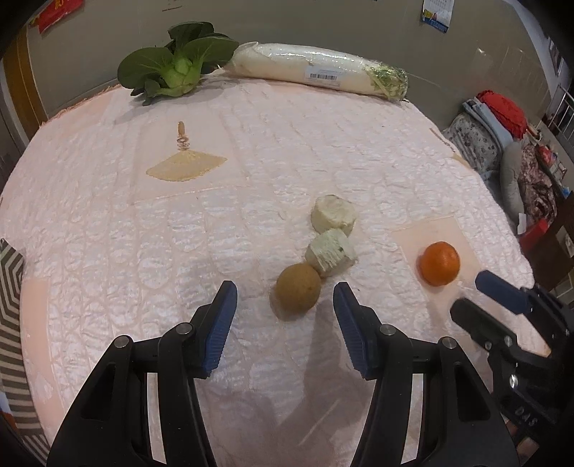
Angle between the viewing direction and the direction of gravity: 31 degrees
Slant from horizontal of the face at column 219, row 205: 0 degrees
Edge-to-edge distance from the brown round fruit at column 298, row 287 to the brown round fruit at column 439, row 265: 8.8 centimetres
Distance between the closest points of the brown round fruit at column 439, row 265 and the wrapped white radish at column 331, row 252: 6.4 centimetres
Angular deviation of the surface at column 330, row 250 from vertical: 67 degrees
